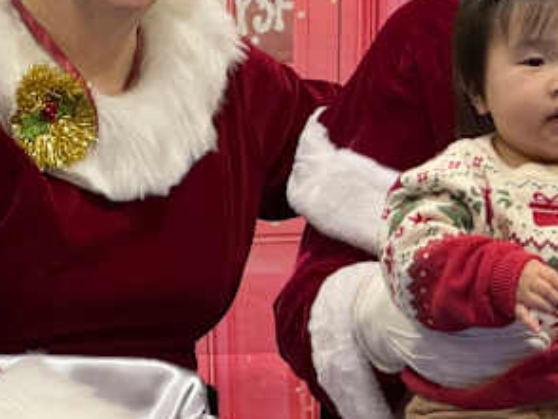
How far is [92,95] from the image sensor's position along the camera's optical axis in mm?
2454

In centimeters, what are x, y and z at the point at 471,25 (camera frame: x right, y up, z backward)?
(27, 25, -221)

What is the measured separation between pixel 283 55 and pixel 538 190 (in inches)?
60.0

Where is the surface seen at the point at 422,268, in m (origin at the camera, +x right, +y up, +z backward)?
(0.18, -0.07, -2.00)

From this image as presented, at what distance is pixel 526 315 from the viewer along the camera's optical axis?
191 cm

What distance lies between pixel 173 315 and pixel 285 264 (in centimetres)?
111

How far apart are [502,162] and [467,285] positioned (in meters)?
0.30

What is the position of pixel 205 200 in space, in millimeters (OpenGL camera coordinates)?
(-113, 15, -2506)

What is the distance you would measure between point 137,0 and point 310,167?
0.39 metres

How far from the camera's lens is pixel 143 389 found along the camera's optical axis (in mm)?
2485

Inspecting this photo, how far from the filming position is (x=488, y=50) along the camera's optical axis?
2183 millimetres

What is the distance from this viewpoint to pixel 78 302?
242 cm

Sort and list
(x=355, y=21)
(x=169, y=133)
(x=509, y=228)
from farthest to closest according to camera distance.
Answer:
(x=355, y=21)
(x=169, y=133)
(x=509, y=228)

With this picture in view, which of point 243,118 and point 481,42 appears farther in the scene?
point 243,118

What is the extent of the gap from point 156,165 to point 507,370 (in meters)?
0.66

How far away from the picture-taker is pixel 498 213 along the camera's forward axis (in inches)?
82.5

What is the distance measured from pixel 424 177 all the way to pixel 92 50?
26.4 inches

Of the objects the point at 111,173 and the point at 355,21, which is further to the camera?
the point at 355,21

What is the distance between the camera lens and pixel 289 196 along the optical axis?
2.60m

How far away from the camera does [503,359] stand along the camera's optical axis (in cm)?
209

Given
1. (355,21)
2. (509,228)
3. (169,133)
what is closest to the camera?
(509,228)

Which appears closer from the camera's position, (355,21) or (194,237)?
(194,237)

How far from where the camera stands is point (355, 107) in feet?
8.56
